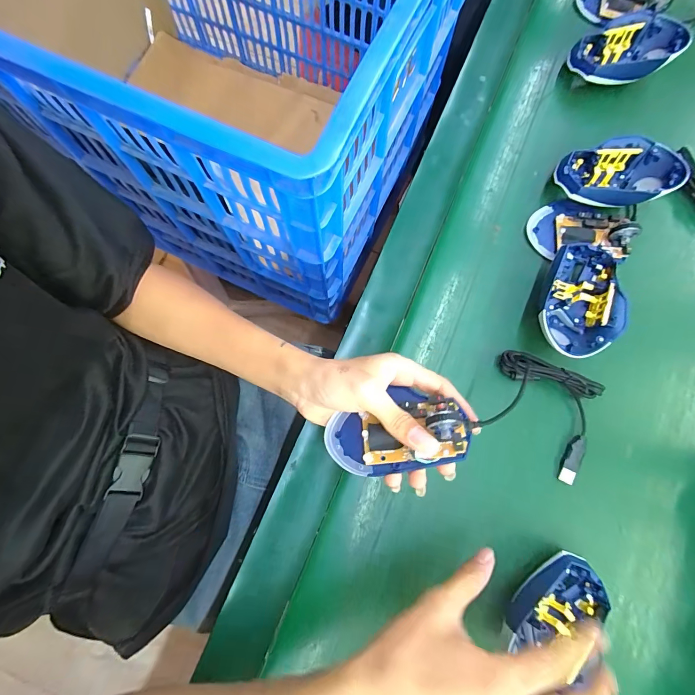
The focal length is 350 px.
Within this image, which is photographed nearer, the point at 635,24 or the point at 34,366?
the point at 34,366

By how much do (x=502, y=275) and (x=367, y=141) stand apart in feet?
0.65

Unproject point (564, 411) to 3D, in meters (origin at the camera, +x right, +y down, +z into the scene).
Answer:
(0.221, 0.065, 0.355)

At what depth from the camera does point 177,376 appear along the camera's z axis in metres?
0.37

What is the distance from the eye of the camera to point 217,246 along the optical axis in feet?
1.71

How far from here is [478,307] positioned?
375mm

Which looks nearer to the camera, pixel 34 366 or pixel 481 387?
pixel 34 366

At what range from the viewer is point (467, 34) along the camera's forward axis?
669 mm

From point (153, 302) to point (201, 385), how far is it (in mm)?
100

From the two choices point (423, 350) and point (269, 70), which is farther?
point (269, 70)

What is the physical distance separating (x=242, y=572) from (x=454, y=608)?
18.7 cm

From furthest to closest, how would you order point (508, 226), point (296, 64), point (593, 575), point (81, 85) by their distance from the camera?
point (296, 64)
point (508, 226)
point (593, 575)
point (81, 85)

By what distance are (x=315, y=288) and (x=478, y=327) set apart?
24.1 centimetres

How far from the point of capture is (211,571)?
0.38 meters

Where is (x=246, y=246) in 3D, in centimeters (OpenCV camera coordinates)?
(-13.3, -13.3, 45.9)

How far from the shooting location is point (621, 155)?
376 millimetres

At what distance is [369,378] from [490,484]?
7.49 inches

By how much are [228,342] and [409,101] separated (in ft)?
1.25

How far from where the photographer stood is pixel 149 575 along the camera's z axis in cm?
34.6

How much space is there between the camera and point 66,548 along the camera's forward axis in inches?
11.27

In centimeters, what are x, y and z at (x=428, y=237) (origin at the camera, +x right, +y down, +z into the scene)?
(9.0, -12.2, 38.8)

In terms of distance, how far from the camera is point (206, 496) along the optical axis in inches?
14.40

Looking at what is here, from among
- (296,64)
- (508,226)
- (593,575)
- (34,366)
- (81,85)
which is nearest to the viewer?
(34,366)
